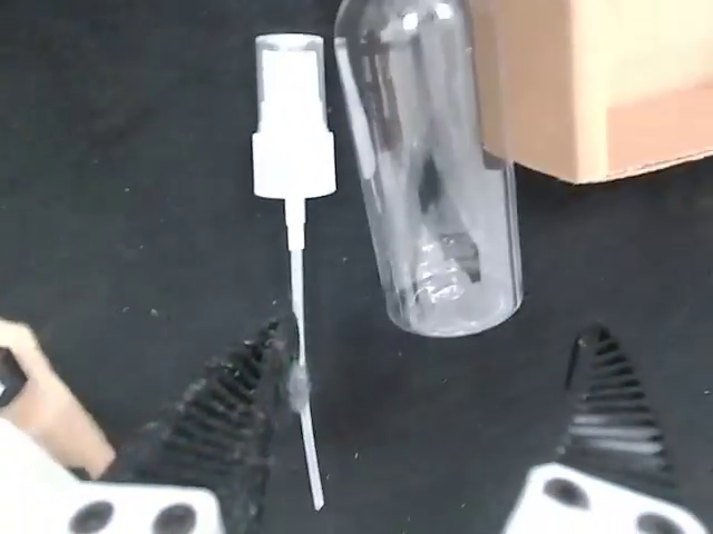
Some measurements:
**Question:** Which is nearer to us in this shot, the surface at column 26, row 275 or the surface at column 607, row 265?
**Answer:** the surface at column 26, row 275

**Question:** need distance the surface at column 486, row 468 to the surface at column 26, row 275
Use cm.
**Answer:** about 19.4 cm

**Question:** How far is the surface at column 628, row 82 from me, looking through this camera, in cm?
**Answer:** about 17.5 cm

